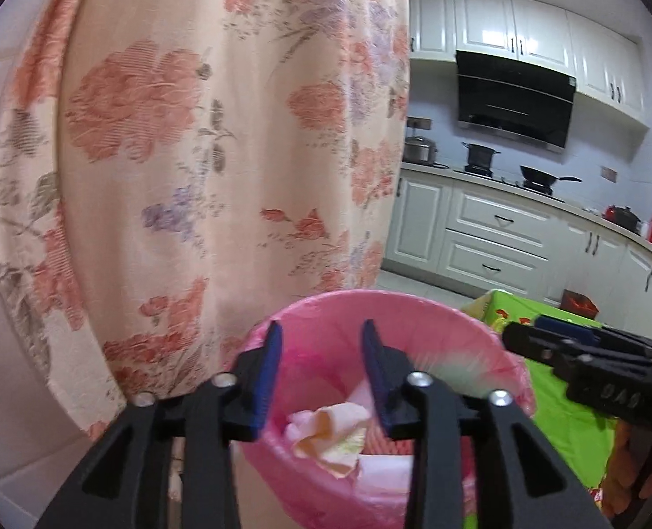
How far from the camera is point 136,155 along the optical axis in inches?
5.61

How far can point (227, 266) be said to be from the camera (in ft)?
0.950

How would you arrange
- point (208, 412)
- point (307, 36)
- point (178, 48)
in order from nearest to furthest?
point (208, 412) < point (178, 48) < point (307, 36)

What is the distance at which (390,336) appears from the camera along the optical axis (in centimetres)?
30.7

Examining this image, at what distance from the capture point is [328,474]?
11.3 centimetres

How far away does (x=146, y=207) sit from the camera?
0.524ft

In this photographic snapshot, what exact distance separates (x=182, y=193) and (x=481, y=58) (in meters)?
2.079

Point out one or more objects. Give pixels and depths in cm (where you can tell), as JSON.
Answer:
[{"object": "white printed paper cup", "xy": [328, 431]}, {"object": "floral curtain", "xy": [190, 169], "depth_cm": 18.3}, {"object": "pink bin", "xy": [479, 342], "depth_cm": 23.9}]

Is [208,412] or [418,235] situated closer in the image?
[208,412]

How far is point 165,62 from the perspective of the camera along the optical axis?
0.130 m

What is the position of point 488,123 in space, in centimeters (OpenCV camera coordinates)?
(122.6, -105.3, 159.4)

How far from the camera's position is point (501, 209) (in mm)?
1397

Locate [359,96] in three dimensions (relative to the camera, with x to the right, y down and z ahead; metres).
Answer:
(0.056, -0.278, 0.391)

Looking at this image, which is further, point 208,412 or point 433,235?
point 433,235

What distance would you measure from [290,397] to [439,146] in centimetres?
220.9

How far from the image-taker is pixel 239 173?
10.59 inches

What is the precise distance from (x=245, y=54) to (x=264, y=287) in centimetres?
28.3

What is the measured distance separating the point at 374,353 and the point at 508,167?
2.238 metres
